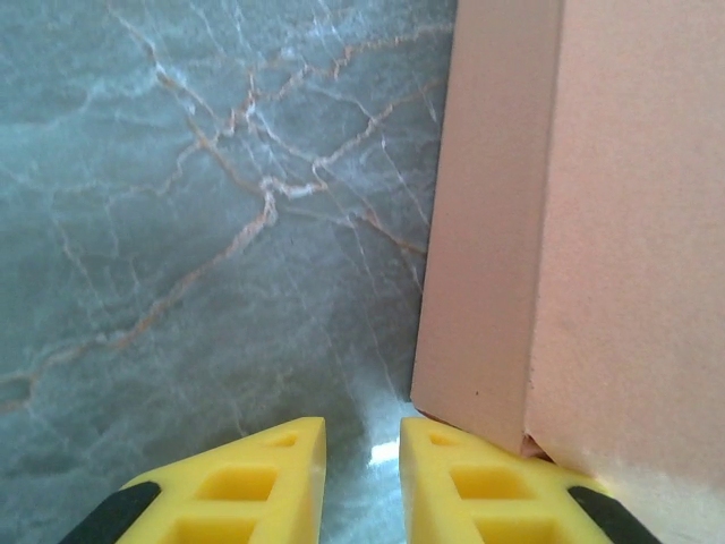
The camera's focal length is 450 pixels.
<question>Point x=376, y=212 or point x=112, y=84: which one is nearer the camera?</question>
<answer>Point x=112, y=84.</answer>
<question>distance camera point x=175, y=438
In centimetres, please.</question>
<answer>~8.4 centimetres.</answer>
<question>I need to know: is point x=637, y=243 over 10 centimetres from the camera?</question>
<answer>No.</answer>
<question>Tell me if point x=509, y=313 is nearer to the camera than 10 centimetres.</question>
<answer>Yes.</answer>
<question>Point x=314, y=506: more than 3.7 centimetres from the lens or not?</question>
<answer>Yes.</answer>
<question>the camera and point x=36, y=153 less than 5 centimetres apart?</question>
<answer>No.</answer>
